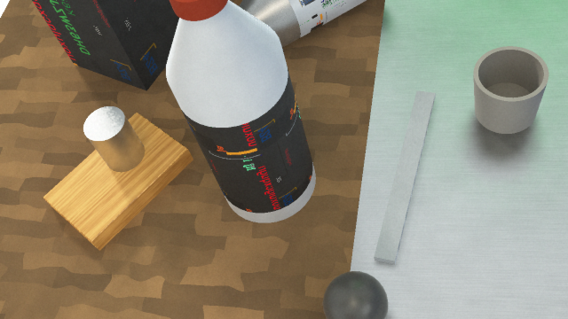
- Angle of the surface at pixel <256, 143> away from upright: 0 degrees
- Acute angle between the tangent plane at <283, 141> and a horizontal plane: 90 degrees
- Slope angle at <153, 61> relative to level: 90 degrees
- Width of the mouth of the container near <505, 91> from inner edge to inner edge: 4 centimeters
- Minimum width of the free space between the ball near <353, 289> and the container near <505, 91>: 15 centimeters
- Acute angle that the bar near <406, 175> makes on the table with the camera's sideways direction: 73 degrees
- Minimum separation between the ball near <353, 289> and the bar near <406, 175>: 2 centimeters
